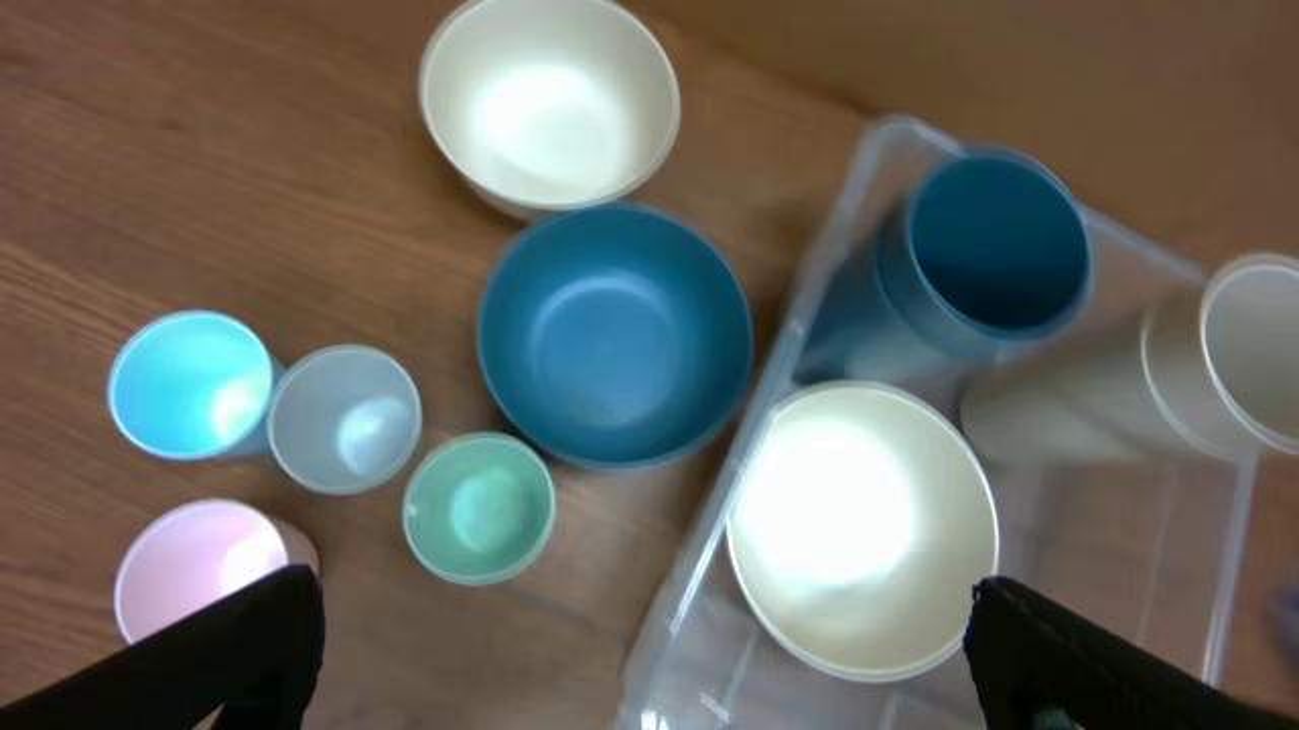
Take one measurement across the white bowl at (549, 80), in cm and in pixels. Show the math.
Actual span ≈ 17.0 cm
Opposite edges: (423, 109), (678, 109)
Apparent span = 678 - 423 = 255 px
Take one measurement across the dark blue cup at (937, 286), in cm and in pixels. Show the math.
Actual span ≈ 7.9 cm
Opposite edges: (903, 204), (968, 360)
Apparent span = sqrt((968 - 903)^2 + (360 - 204)^2) = 169 px
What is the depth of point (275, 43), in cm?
47.9
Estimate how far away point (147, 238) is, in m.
0.432
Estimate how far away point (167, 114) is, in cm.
45.3
